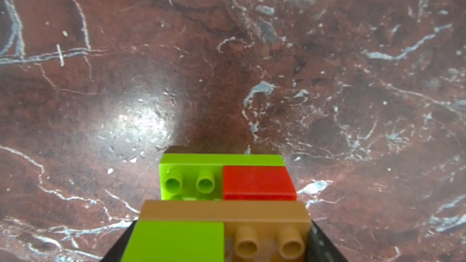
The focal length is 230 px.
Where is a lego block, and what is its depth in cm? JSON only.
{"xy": [171, 250], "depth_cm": 7.2}
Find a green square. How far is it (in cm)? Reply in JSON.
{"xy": [194, 171], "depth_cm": 11.2}
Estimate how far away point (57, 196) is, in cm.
13.1
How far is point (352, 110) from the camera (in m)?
0.114
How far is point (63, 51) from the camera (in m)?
0.105
